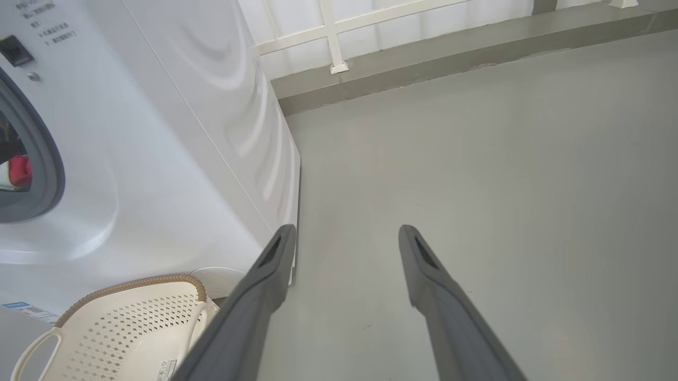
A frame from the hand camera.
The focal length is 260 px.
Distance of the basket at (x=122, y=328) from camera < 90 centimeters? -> Yes
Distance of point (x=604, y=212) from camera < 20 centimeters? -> No
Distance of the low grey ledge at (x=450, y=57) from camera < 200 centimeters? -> Yes
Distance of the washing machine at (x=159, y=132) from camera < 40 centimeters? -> Yes
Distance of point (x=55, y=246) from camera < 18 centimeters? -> No
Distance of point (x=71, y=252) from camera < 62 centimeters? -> Yes
